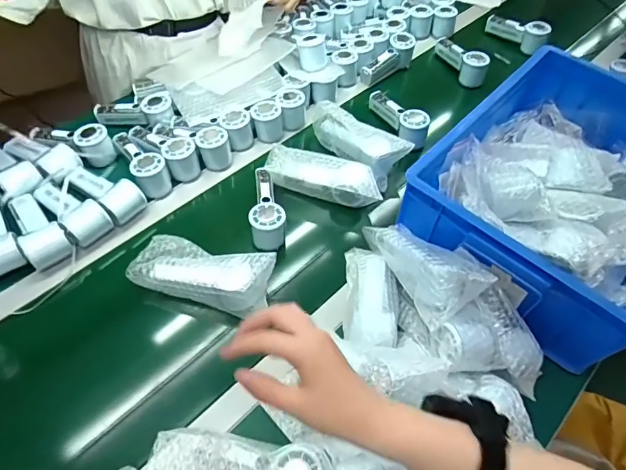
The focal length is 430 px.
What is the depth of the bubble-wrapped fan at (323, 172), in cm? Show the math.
Endpoints: (263, 167), (383, 197)
Physical size ≈ 21.9 cm
Size in the image = √((383 − 263)² + (197 − 167)²) = 124 px
Distance = focal length × physical size / size in the image = 430 × 21.9 / 124 = 75.9 cm
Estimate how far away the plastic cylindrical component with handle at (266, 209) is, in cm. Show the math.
Endpoints: (265, 168), (265, 251)
Physical size ≈ 14.0 cm
Size in the image = 251 − 168 = 83 px
Distance = focal length × physical size / size in the image = 430 × 14.0 / 83 = 72.5 cm
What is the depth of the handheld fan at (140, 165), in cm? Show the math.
Endpoints: (123, 132), (161, 198)
Physical size ≈ 13.8 cm
Size in the image = √((161 − 123)² + (198 − 132)²) = 76 px
Distance = focal length × physical size / size in the image = 430 × 13.8 / 76 = 78.1 cm
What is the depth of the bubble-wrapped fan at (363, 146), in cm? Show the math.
Endpoints: (314, 106), (397, 162)
Physical size ≈ 19.1 cm
Size in the image = √((397 − 314)² + (162 − 106)²) = 100 px
Distance = focal length × physical size / size in the image = 430 × 19.1 / 100 = 82.1 cm
